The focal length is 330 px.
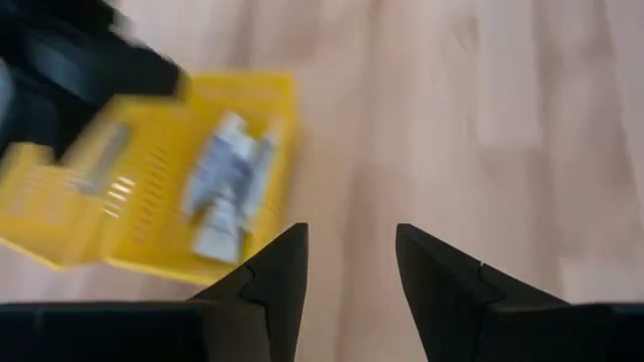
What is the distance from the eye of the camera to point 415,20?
29.1 cm

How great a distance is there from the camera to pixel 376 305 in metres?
0.225

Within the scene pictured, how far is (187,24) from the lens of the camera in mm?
361

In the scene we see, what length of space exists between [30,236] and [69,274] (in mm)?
46

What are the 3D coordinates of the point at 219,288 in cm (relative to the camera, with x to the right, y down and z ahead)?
(-2.1, 2.1, 6.5)

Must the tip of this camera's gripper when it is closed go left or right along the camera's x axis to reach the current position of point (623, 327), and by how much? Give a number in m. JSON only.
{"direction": "right", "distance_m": 0.022}

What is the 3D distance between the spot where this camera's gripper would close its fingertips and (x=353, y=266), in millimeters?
134

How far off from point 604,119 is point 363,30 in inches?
7.94

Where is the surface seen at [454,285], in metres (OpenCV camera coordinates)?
(0.027, 0.021, 0.067)

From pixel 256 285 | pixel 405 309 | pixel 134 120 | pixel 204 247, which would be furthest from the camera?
pixel 134 120

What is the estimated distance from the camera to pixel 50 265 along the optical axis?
0.228m

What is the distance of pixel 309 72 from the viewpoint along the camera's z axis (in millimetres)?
301

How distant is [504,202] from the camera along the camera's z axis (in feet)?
0.740

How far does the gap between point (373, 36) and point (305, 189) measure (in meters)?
0.155

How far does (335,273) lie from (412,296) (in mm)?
150

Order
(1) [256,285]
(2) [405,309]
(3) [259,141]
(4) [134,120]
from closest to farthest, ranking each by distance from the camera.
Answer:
(1) [256,285], (2) [405,309], (3) [259,141], (4) [134,120]

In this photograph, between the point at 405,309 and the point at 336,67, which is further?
the point at 336,67

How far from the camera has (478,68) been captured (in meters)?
0.262

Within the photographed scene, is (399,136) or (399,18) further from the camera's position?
(399,18)

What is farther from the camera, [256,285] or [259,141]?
[259,141]

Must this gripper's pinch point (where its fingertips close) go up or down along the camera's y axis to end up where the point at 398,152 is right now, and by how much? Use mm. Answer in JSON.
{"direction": "up", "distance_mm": 44}

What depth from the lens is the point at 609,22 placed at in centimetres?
24.8

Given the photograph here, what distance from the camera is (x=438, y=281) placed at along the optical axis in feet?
0.246

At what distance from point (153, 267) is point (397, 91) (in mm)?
227

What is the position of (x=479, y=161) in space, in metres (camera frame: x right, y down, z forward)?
(0.114, -0.017, 0.239)

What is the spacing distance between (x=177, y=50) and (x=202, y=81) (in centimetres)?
12.9

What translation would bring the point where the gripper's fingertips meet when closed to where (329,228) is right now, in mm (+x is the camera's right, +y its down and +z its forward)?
(-6, 15, 140)
